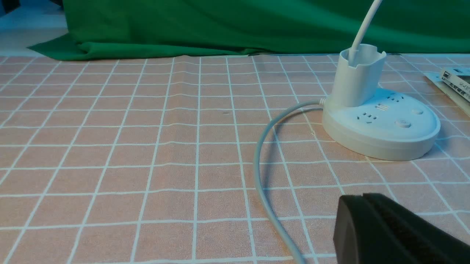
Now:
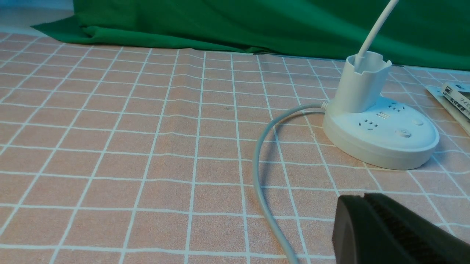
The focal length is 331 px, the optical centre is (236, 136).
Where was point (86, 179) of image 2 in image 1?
[90, 196]
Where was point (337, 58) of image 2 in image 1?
[333, 52]
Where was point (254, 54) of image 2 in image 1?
[249, 55]
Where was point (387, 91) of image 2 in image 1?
[385, 81]
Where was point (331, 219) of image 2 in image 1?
[335, 216]
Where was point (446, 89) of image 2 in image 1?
[445, 74]
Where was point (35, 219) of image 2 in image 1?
[42, 240]
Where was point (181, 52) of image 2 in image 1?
[177, 60]
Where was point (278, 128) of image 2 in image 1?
[277, 128]
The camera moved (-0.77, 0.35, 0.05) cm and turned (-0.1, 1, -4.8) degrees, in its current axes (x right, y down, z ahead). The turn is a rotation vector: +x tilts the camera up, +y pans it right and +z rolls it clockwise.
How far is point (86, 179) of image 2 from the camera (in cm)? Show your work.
Same point in image 1: (90, 196)
Lens distortion: small
With the camera's turn undone = (90, 196) rotated by (0.1, -1, 4.8) degrees = (79, 183)
Parallax in x = 79 - 86 = -7 px, too small to triangulate
Depth ≈ 31.8 cm
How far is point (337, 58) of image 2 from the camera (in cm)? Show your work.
Same point in image 1: (333, 52)
Lens distortion: small
With the camera's turn undone = (333, 52) rotated by (0.1, -1, 4.8) degrees = (333, 60)
Parallax in x = 333 - 337 = -4 px, too small to triangulate
Depth ≈ 65.2 cm
